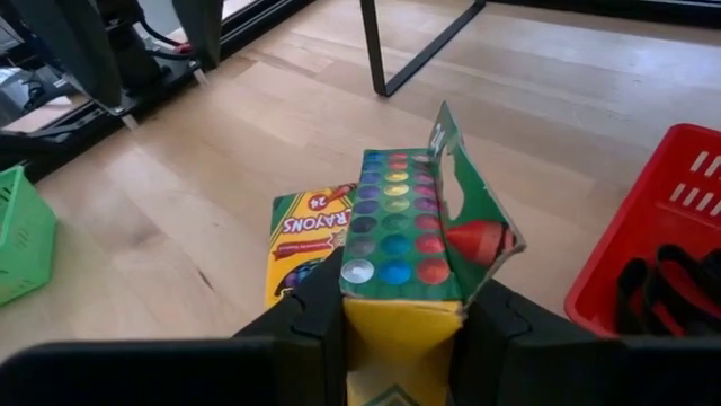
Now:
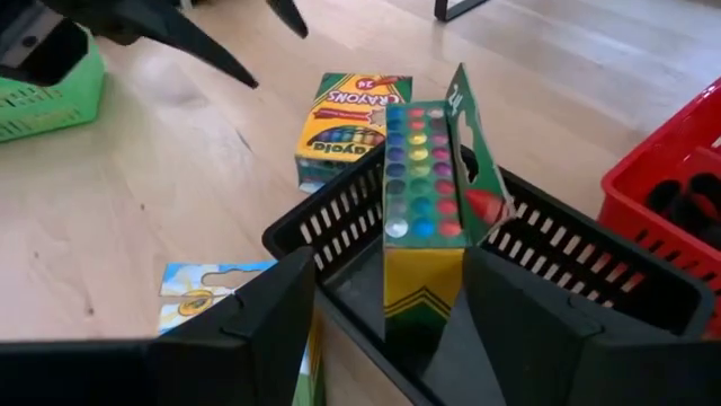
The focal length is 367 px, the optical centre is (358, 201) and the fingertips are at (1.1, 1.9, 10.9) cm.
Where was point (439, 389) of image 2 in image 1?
out of view
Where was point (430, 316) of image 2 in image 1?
out of view
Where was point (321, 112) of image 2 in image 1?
[281, 249]
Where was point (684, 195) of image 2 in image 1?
[653, 270]
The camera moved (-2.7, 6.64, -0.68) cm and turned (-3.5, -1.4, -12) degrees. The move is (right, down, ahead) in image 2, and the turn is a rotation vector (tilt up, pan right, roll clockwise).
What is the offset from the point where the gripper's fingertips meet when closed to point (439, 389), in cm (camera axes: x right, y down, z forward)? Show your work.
Same point in image 1: out of view, so can't triangulate
Estimated depth: about 17.6 cm
Right of the camera = (x - centre x) * depth / focal length = (439 - 358) * 17.6 / 367 = 3.9 cm
Down from the camera = (y - centre y) * depth / focal length = (389 - 201) * 17.6 / 367 = 9.0 cm
From the fingertips = (right, down, depth) - fingertips = (3.9, 9.0, 17.6) - (1.1, 1.9, 10.9) = (2.8, 7.1, 6.7) cm
Between the fingers? no
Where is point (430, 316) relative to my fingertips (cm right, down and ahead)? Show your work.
Same point in image 1: out of view, so can't triangulate
Estimated depth: about 13.2 cm
Right of the camera = (x - centre x) * depth / focal length = (430 - 358) * 13.2 / 367 = 2.6 cm
Down from the camera = (y - centre y) * depth / focal length = (316 - 201) * 13.2 / 367 = 4.1 cm
From the fingertips = (right, down, depth) - fingertips = (2.6, 4.1, 13.2) - (1.1, 1.9, 10.9) = (1.5, 2.2, 2.3) cm
Between the fingers? no
